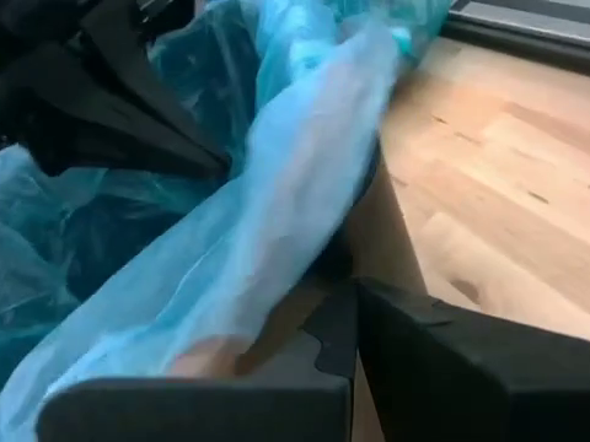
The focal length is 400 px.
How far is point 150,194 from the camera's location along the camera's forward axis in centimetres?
22.5

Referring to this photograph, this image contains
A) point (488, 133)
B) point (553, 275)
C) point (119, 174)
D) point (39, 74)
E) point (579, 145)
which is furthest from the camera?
point (488, 133)

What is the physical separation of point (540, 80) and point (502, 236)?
17.5cm

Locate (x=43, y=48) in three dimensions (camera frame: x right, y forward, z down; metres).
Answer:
(-0.091, 0.148, -0.063)

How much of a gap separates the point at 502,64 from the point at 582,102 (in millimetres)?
98

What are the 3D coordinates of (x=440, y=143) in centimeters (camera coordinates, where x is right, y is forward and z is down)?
(14.7, 39.3, -7.9)

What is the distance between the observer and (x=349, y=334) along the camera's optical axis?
7.2 centimetres

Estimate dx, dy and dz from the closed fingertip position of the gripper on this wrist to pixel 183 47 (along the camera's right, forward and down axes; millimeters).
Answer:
(-75, 104, -111)

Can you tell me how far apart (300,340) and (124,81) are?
0.141 m

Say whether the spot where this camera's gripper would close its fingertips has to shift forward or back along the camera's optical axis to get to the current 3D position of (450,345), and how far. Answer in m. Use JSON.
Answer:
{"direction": "back", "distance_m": 0.055}

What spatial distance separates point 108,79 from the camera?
0.168m

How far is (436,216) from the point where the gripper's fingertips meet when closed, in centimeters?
26.8

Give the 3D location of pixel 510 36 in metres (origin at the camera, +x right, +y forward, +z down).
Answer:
(0.223, 0.399, -0.192)

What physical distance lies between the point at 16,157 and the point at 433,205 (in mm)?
307

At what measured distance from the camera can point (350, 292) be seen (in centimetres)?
9.3

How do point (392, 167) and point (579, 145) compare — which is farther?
point (392, 167)

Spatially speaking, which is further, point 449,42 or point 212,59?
point 449,42

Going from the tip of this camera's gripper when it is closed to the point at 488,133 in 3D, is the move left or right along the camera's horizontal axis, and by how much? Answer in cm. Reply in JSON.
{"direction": "right", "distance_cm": 16.9}

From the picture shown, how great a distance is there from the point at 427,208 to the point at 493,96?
0.464 feet

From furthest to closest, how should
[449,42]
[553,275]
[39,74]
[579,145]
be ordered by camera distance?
[449,42] → [579,145] → [553,275] → [39,74]

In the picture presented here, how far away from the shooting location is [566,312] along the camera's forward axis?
0.261 m

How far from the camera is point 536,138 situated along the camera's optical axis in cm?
34.1

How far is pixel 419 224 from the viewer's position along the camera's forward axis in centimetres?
35.6

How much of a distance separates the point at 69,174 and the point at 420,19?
0.385 metres

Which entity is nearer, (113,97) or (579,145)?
(113,97)

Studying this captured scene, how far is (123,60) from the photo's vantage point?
165mm

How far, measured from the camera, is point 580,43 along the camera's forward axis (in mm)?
350
